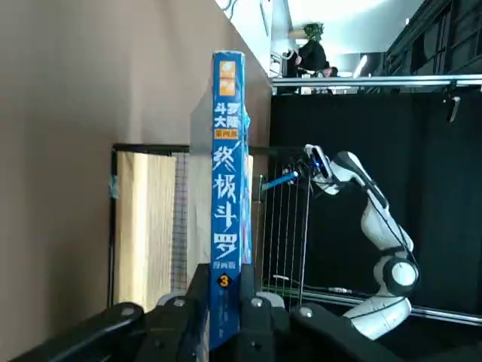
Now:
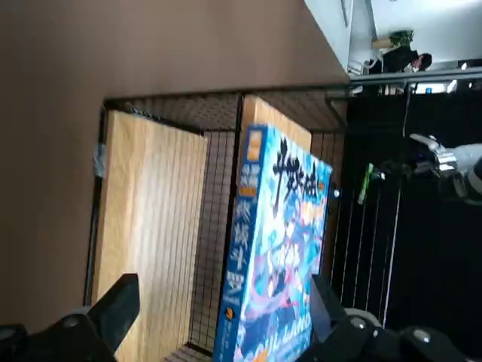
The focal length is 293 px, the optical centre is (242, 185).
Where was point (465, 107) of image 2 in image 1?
[359, 106]
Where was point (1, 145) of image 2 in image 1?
[64, 187]
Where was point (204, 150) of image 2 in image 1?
[174, 167]
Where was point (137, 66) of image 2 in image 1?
[129, 114]
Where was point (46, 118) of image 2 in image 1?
[84, 164]
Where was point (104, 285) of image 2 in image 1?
[122, 272]
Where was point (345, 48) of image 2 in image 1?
[266, 54]
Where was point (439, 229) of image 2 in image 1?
[344, 204]
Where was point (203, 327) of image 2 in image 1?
hidden
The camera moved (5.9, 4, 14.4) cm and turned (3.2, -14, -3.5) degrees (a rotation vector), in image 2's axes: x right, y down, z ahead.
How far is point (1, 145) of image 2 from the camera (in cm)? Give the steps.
In image 1: (64, 187)
Lens distortion: small
Without the rotation = (64, 187) rotated by (-3.2, 14, 3.5) degrees = (150, 195)
Shift in x = 150 - 1 = 149 px
Pixels from centre = 150 - 242 = -92 px
Depth = (focal length × move right - pixels from centre × move ahead) / shift = (293 × 5.9 - (-92) × 14.4) / 149 = (1728.7 - (-1324.8)) / 149 = 3053.5 / 149 = 20.5 cm
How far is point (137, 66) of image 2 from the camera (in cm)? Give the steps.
In image 1: (129, 114)
Lens distortion: small
Without the rotation = (129, 114) rotated by (-3.2, 14, 3.5) degrees = (210, 131)
Shift in x = 210 - 137 = 73 px
Pixels from centre = 210 - 242 = -32 px
Depth = (focal length × move right - pixels from centre × move ahead) / shift = (293 × 5.9 - (-32) × 14.4) / 73 = (1728.7 - (-460.8)) / 73 = 2189.5 / 73 = 30.0 cm
